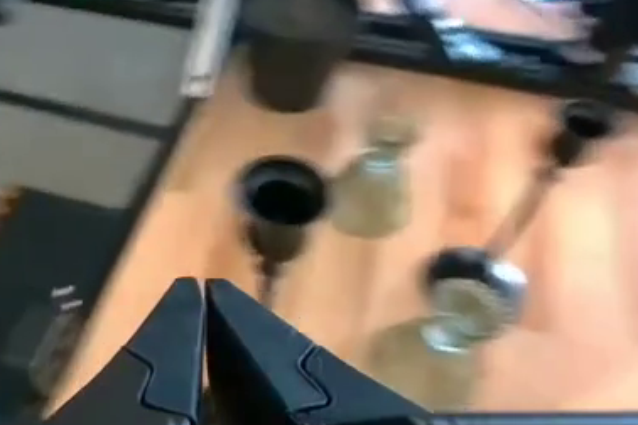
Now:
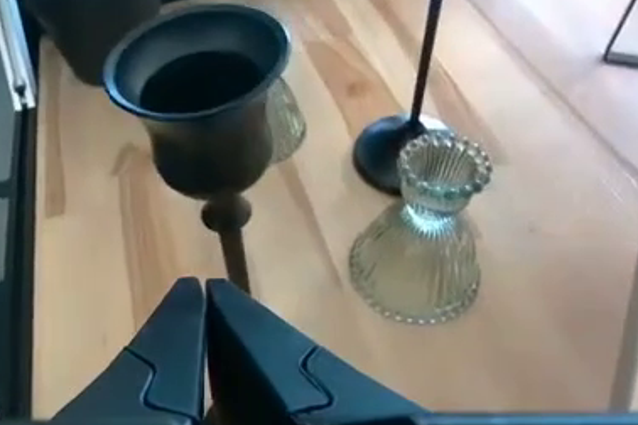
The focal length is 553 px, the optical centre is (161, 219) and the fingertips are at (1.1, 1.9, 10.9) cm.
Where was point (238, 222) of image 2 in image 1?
[278, 276]
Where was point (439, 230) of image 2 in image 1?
[448, 355]
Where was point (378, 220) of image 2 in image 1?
[410, 322]
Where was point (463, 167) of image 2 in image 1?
[486, 320]
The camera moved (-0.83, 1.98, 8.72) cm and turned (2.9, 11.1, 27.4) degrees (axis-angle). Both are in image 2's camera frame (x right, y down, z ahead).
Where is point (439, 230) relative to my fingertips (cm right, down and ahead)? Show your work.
Match in image 1: (448, 355)
Lens distortion: small
Without the rotation = (448, 355) rotated by (-2.9, -11.1, -27.4) degrees = (361, 258)
Shift in x = 361 − 439 = -78 px
Pixels from centre = 361 − 161 = 200 px
Depth = (focal length × move right − pixels from centre × move ahead) ÷ shift = (553 × (-0.83) − 200 × 8.72) ÷ (-78) = (-458.99 − 1744) ÷ (-78) = -2202.99 ÷ (-78) = 28.2 cm
Right of the camera = (x − centre x) × depth ÷ focal length = (439 − 161) × 28.2 ÷ 553 = 14.2 cm
Down from the camera = (y − centre y) × depth ÷ focal length = (230 − 219) × 28.2 ÷ 553 = 0.6 cm
Offset = (right, down, depth) − fingertips = (14.2, 0.6, 28.2) − (1.1, 1.9, 10.9) = (13.1, -1.3, 17.3) cm
If I closed now, would that point be between the fingertips? no
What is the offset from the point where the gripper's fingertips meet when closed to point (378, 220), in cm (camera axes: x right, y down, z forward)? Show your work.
Match in image 1: (410, 322)
Lens distortion: small
Without the rotation = (410, 322) rotated by (-2.9, -11.1, -27.4) degrees = (319, 248)
Shift in x = 319 − 378 = -59 px
Pixels from centre = 319 − 161 = 158 px
Depth = (focal length × move right − pixels from centre × move ahead) ÷ shift = (553 × (-0.83) − 158 × 8.72) ÷ (-59) = (-458.99 − 1377.76) ÷ (-59) = -1836.75 ÷ (-59) = 31.1 cm
Right of the camera ≈ 12.4 cm
Down from the camera ≈ 0.0 cm
Offset = (right, down, depth) − fingertips = (12.4, 0.0, 31.1) − (1.1, 1.9, 10.9) = (11.3, -1.9, 20.2) cm
If I closed now, would that point be between the fingertips? no
